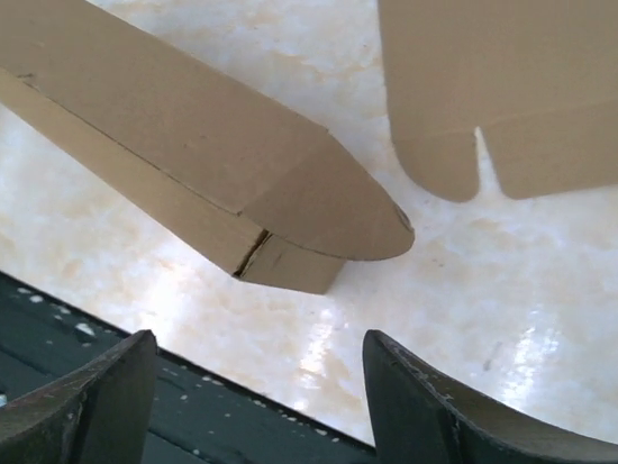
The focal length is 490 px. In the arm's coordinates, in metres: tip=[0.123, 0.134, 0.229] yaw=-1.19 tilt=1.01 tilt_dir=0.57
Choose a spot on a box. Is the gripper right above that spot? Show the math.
Box: at (227, 165)
Going straight down, the gripper lands at: (352, 334)
Error right in the picture ≈ -0.016 m
Error up in the picture ≈ 0.060 m
Picture right, in the arm's axes = (cos(yaw), sin(yaw)) = (cos(-1.19), sin(-1.19)) = (0.372, -0.928)
Picture up, in the arm's axes = (-sin(yaw), cos(yaw)) = (0.928, 0.372)
Move = error right × picture right + error up × picture up = -0.016 × (0.372, -0.928) + 0.060 × (0.928, 0.372) = (0.050, 0.037) m
Goal = tip + move = (0.123, 0.134) + (0.050, 0.037) = (0.173, 0.171) m
Distance to move = √(0.050² + 0.037²) = 0.062 m
Lined up (within 0.02 m)? 0.062 ≥ 0.02, so no
